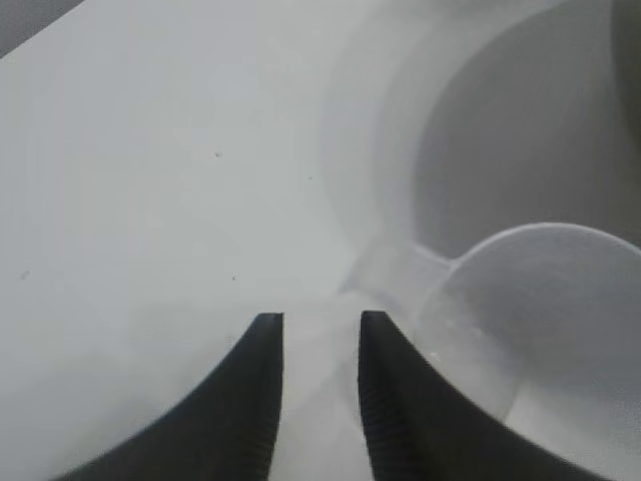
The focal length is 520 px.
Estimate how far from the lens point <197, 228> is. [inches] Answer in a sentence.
The depth is 9.4 in.

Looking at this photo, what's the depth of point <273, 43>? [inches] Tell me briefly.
Depth: 11.5 in.

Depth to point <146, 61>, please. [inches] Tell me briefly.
About 11.6 in.

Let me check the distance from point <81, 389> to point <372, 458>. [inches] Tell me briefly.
5.9 in

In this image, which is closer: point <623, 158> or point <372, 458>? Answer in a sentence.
Point <372, 458> is closer to the camera.

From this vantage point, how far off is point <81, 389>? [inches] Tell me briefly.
Estimated at 8.2 in.

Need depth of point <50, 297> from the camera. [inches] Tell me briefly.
Close to 9.1 in.

